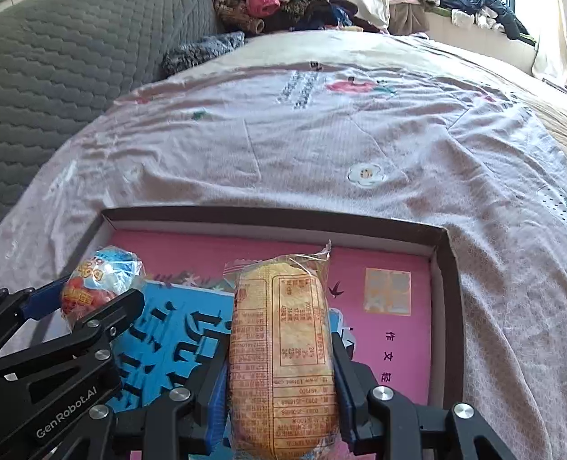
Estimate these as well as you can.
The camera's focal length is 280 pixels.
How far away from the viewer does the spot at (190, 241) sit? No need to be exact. Looks like 22 centimeters.
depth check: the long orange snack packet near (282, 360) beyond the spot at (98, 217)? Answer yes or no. No
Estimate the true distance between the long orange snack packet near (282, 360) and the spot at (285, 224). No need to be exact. Roughly 12 centimeters in a straight line.
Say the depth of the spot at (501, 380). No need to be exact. The spot at (501, 380) sits about 11 centimeters away.
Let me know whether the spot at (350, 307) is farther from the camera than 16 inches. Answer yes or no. No
